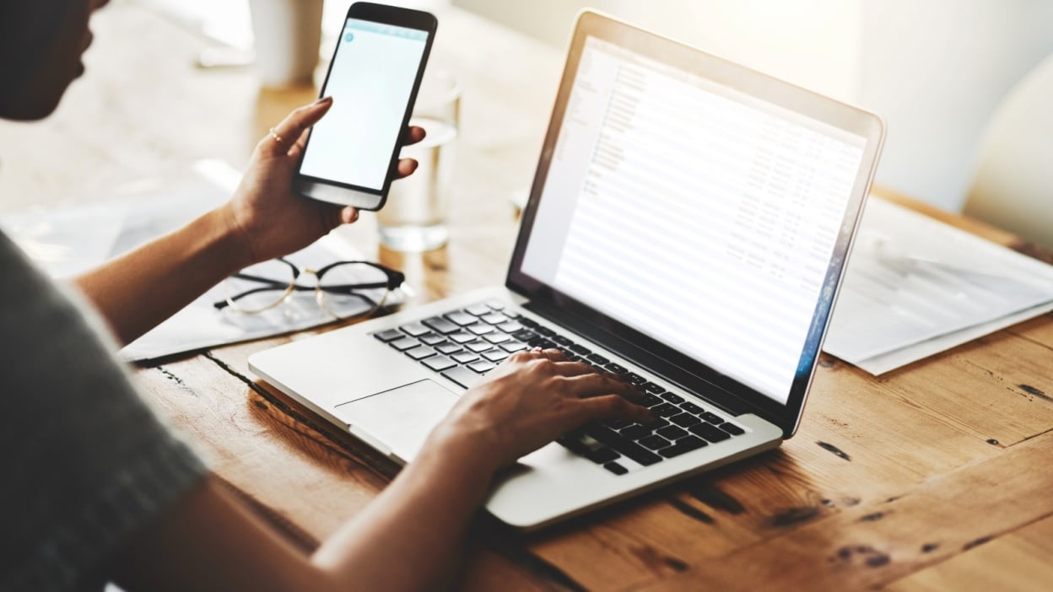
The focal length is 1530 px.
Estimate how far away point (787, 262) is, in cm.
97.6
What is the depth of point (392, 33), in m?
1.087
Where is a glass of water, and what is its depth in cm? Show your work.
Pixel: (432, 174)
Opposite edges: (408, 250), (446, 75)
Apparent size = sqrt((446 - 408)**2 + (250 - 75)**2) = 179 px
Real size ~ 14.3 cm
Depth = focal length * real size / apparent size = 1530 * 14.3 / 179 = 122.2 cm
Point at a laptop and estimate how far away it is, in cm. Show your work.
Pixel: (633, 275)
Opposite edges: (386, 454), (865, 112)
Apparent size = sqrt((865 - 386)**2 + (454 - 112)**2) = 589 px
Real size ~ 38.8 cm
Depth = focal length * real size / apparent size = 1530 * 38.8 / 589 = 100.8 cm
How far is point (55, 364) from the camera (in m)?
0.712
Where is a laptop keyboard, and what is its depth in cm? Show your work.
Pixel: (515, 332)
Opposite edges: (379, 332), (742, 433)
Apparent size = sqrt((742 - 379)**2 + (433 - 332)**2) = 377 px
Real size ~ 24.7 cm
Depth = focal length * real size / apparent size = 1530 * 24.7 / 377 = 100.2 cm
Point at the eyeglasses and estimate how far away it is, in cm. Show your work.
Pixel: (326, 287)
Opposite edges: (224, 288), (400, 284)
Apparent size = sqrt((400 - 224)**2 + (288 - 284)**2) = 176 px
Real size ~ 13.1 cm
Depth = focal length * real size / apparent size = 1530 * 13.1 / 176 = 113.9 cm
